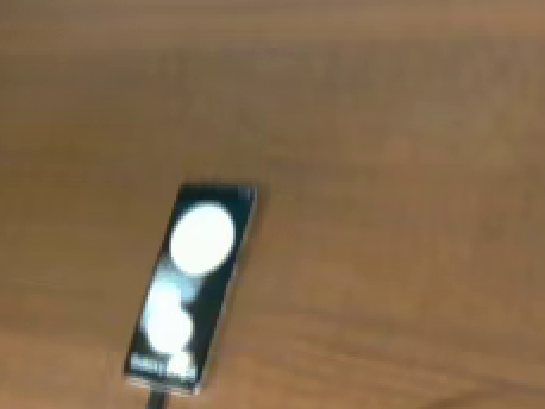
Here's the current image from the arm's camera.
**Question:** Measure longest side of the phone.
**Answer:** around 169 millimetres

